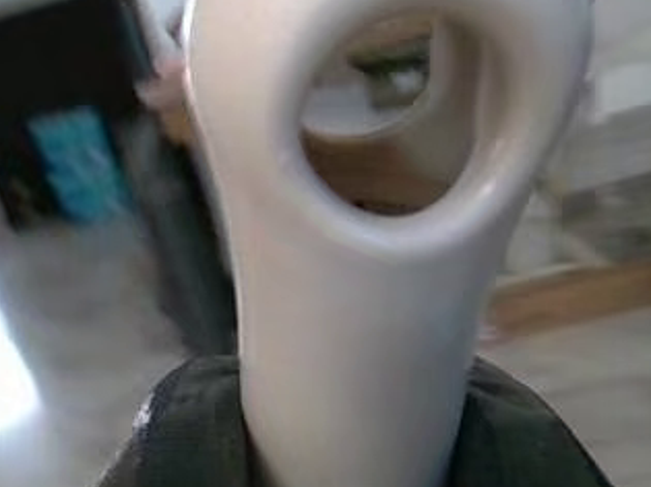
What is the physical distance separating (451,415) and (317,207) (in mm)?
23

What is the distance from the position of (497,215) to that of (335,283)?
1.3cm

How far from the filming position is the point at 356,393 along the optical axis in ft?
0.22

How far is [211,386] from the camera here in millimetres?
79

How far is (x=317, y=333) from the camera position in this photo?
66mm

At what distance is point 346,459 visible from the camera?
0.233 ft

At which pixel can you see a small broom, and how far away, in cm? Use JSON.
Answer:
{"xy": [373, 252], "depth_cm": 6.2}

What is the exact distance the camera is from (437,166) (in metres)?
0.07

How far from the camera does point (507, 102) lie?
0.208 feet

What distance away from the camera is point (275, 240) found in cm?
6.4

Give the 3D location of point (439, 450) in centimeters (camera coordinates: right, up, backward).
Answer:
(1.0, -1.8, -7.3)

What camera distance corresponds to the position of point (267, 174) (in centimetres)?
6.2

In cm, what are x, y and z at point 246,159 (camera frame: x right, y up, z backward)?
(-0.6, 0.6, -6.2)
